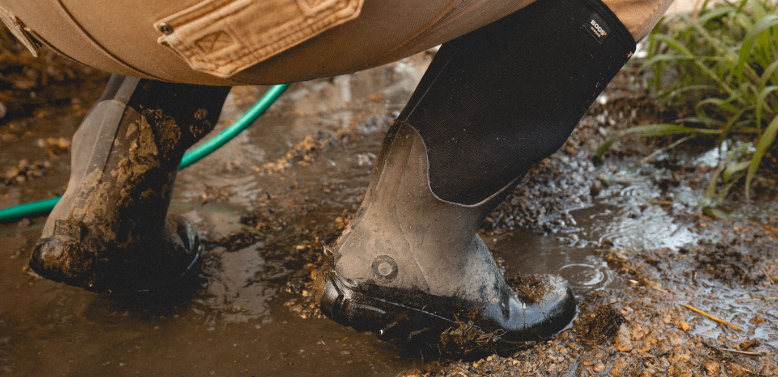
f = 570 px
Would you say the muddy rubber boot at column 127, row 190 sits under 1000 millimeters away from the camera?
yes
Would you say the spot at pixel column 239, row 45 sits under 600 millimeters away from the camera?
yes
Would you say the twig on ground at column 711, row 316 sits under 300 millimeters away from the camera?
no
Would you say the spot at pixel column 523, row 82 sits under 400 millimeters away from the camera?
no
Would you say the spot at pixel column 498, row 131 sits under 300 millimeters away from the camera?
no
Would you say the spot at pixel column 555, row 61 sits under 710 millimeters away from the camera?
yes
